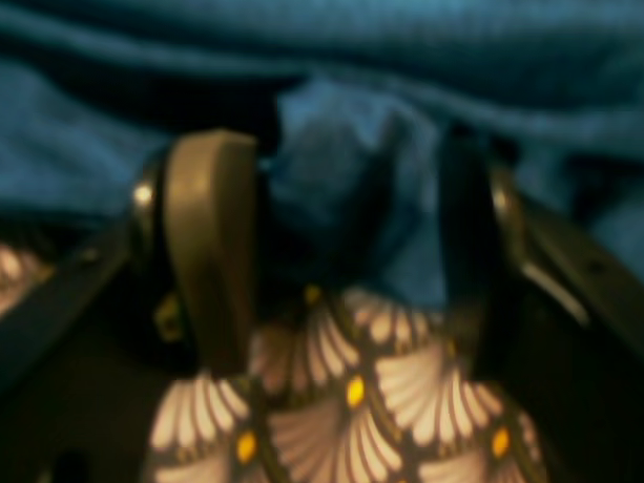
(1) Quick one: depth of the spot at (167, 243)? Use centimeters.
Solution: 8.5 cm from the camera.
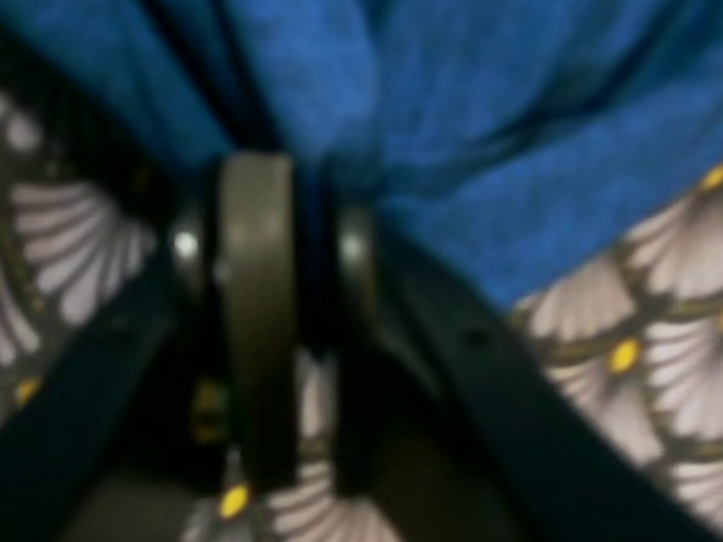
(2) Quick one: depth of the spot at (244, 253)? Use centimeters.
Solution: 9.5 cm from the camera.
